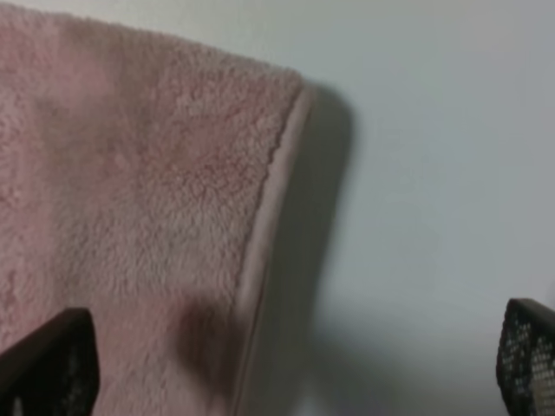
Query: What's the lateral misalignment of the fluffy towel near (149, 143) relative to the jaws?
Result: 39 mm left
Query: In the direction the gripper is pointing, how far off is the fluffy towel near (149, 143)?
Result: 41 mm
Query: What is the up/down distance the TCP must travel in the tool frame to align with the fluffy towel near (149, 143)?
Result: 37 mm up
